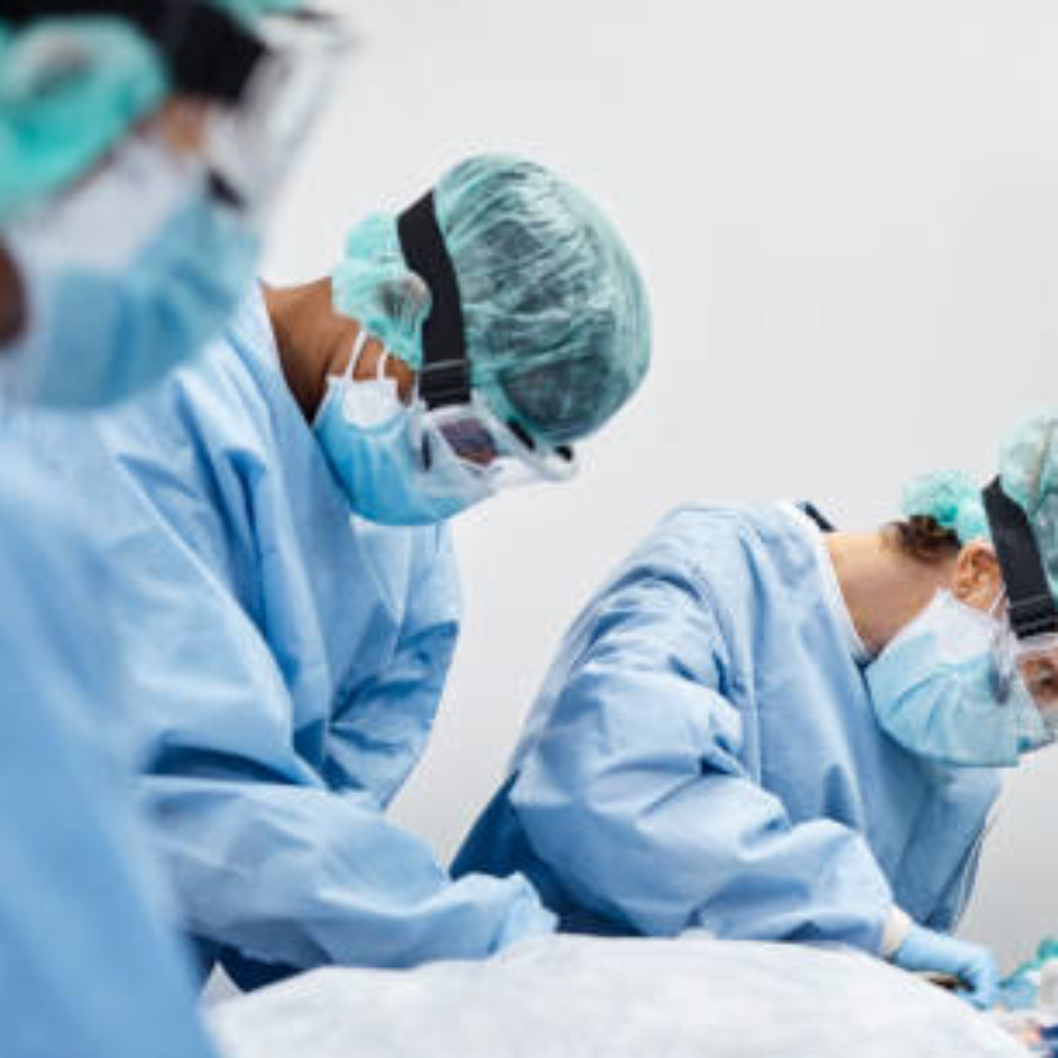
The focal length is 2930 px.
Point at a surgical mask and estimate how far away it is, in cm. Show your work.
Location: (122, 278)
Edge pixels: (19, 399), (205, 171)
Span in pixels = √((205 − 19)² + (399 − 171)²) = 294 px
Real span ≈ 15.1 cm
Distance = focal length × real span / span in pixels = 2930 × 15.1 / 294 = 150.5 cm
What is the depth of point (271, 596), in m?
2.269
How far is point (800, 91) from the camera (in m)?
3.032
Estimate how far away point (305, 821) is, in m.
2.169
